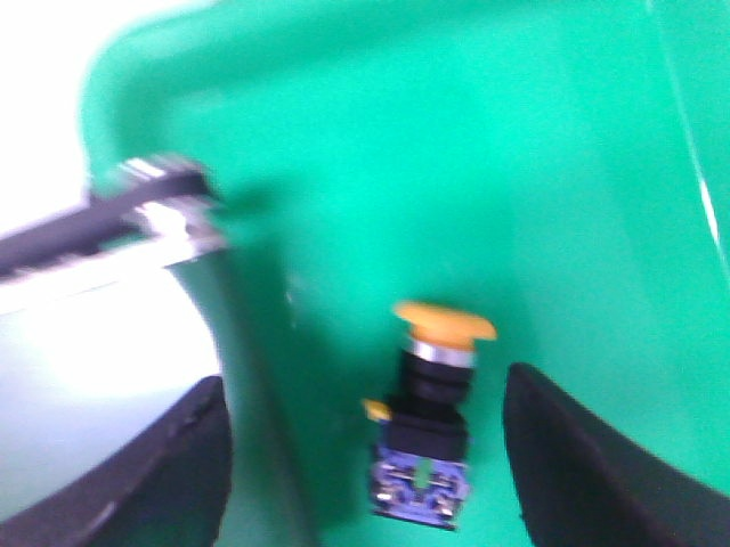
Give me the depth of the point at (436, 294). Its depth is about 243 mm.
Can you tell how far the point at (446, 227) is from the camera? Approximately 245 mm.
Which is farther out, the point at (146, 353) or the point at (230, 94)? The point at (230, 94) is the more distant one.
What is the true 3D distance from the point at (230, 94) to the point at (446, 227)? 109 mm or so.
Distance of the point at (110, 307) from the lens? Approximately 172 mm.
